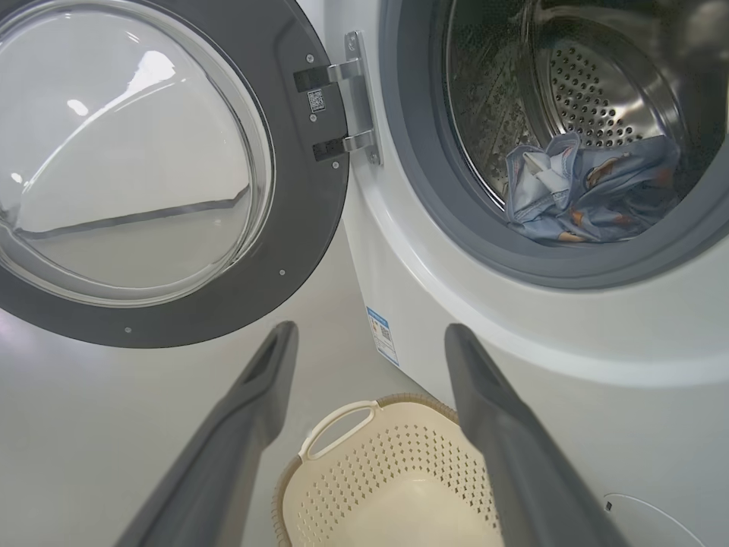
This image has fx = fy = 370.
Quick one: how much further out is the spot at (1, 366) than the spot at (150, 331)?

Approximately 0.477 metres.

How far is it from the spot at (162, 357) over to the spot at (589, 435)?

Approximately 0.909 metres.

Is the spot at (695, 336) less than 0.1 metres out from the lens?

No.

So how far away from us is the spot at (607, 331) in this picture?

Approximately 0.303 metres.

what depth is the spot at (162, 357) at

Approximately 0.896 metres.

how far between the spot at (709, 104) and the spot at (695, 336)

Approximately 0.385 metres.

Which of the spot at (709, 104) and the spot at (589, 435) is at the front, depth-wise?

The spot at (589, 435).

